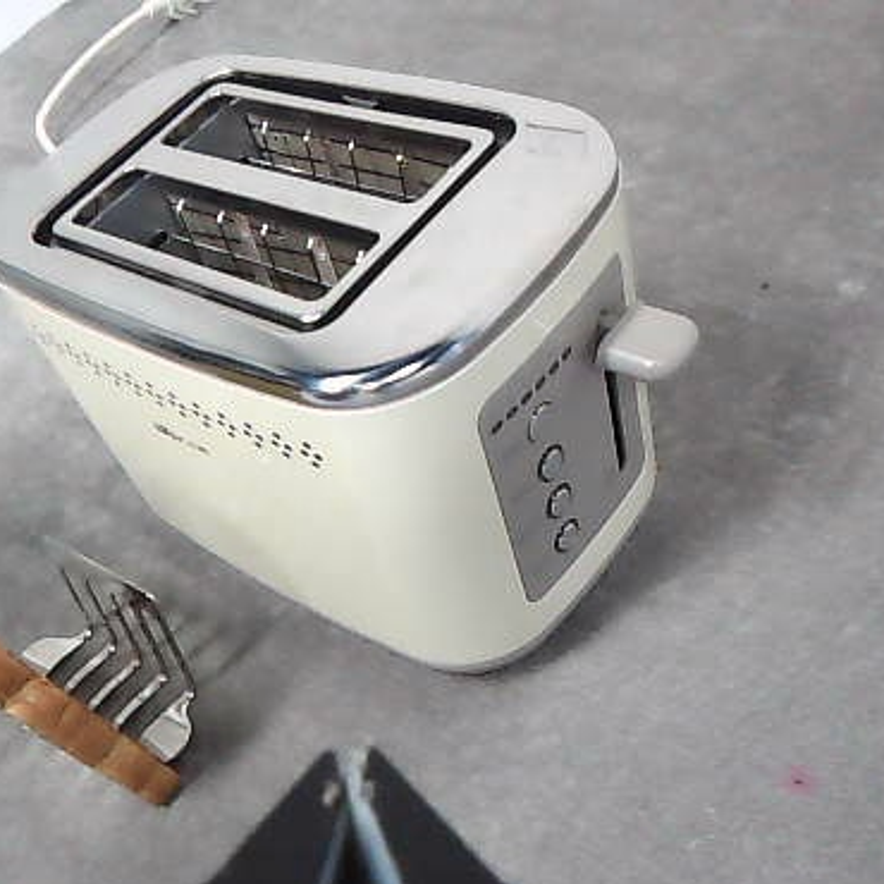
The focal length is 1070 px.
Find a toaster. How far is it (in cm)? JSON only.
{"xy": [359, 361], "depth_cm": 32.2}
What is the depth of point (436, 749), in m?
0.438
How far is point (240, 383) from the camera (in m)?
0.346
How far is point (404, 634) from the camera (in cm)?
42.7
